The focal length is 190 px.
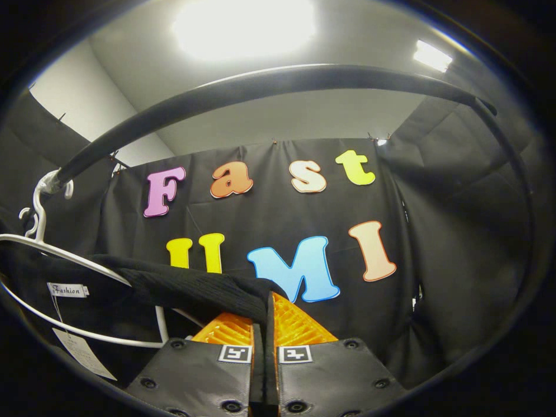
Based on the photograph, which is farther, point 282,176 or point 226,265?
point 282,176

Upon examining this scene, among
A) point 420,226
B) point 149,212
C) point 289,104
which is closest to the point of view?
point 420,226

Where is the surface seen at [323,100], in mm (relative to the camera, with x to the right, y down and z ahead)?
(602, -1532, 1966)

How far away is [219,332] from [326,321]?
2.353ft

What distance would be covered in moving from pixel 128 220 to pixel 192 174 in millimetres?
490

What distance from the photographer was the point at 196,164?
1050 mm

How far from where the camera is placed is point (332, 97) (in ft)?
6.252

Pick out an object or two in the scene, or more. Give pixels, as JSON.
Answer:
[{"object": "rail", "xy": [240, 95]}, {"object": "hanger", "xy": [40, 222]}, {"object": "garment", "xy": [193, 290]}, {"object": "tag", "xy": [84, 355]}]

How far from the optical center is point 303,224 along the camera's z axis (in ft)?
2.688

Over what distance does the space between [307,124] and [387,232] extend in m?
2.143

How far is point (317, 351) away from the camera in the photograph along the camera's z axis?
2.26 inches

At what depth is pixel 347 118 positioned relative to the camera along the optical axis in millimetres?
2233

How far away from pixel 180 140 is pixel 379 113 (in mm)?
2911

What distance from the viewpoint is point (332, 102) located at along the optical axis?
1.993 meters

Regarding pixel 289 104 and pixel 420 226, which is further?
pixel 289 104

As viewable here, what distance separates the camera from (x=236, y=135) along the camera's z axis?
244.7 centimetres

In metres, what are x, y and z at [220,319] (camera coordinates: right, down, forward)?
(-0.033, 0.076, 0.091)

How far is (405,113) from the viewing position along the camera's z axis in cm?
197.7
